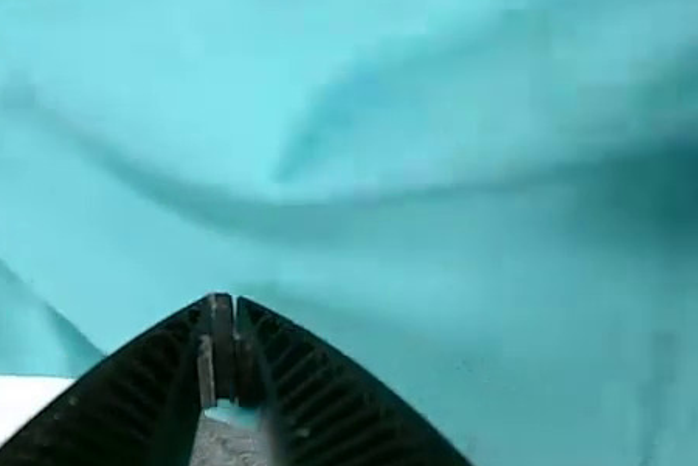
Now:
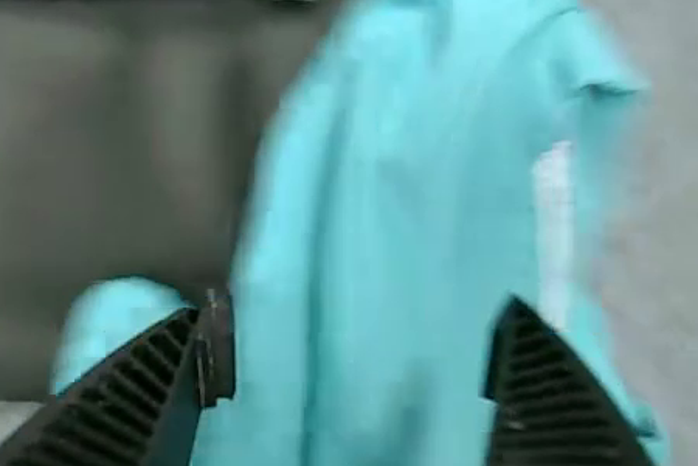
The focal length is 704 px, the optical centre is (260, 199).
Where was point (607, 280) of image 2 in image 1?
out of view
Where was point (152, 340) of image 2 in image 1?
on the gripper
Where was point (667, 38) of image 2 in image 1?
out of view
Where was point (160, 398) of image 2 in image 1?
on the gripper
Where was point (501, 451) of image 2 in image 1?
on the gripper
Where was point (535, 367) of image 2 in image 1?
on the gripper
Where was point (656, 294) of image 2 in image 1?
out of view
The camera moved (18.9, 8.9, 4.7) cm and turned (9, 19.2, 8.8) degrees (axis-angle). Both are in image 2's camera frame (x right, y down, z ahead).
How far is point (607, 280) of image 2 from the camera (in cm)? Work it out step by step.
Same point in image 1: out of view, so can't triangulate
Depth by eye ≈ 21.4 cm
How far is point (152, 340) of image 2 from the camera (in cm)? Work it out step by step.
Same point in image 1: it moves with the camera, so can't triangulate
Depth by eye ≈ 11.7 cm
